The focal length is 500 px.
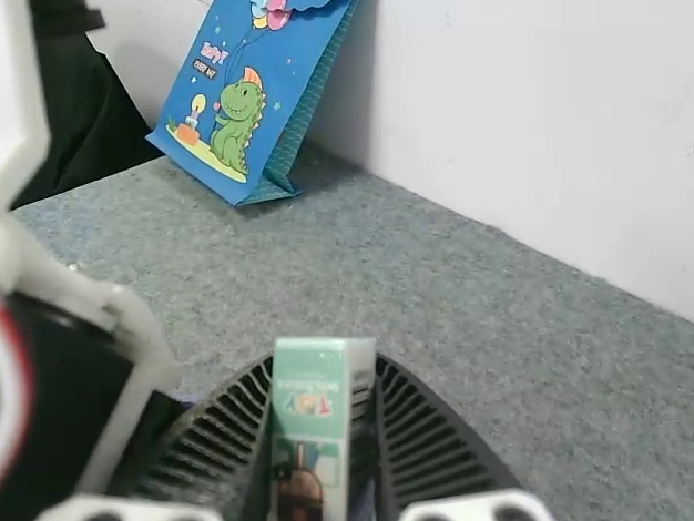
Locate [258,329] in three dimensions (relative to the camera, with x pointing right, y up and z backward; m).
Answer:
(-0.068, -0.054, -0.388)

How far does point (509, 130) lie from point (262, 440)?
41.3cm

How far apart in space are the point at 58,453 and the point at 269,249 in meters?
0.391

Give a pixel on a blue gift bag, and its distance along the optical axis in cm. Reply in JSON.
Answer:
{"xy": [255, 93], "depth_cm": 53.8}

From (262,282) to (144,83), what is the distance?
0.640 metres

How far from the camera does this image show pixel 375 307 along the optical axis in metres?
0.405

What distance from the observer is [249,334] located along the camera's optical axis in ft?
1.264

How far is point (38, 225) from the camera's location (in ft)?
1.649

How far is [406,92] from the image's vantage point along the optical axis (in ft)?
1.668

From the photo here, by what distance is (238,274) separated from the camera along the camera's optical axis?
440 mm

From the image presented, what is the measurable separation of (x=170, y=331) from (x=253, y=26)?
1.138 feet

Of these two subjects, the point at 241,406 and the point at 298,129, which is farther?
the point at 298,129

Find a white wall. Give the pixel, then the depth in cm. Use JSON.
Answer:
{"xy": [527, 104], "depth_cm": 42.0}

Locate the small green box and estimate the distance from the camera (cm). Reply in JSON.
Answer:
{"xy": [316, 416], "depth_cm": 10.1}

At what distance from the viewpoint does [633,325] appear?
0.384 meters

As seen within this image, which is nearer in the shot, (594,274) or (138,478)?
(138,478)

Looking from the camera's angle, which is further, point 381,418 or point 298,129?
point 298,129

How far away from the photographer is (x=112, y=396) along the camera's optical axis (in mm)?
85

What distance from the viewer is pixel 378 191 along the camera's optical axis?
0.547 m

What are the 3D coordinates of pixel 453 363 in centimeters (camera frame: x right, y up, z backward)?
(7.7, -7.4, -35.9)
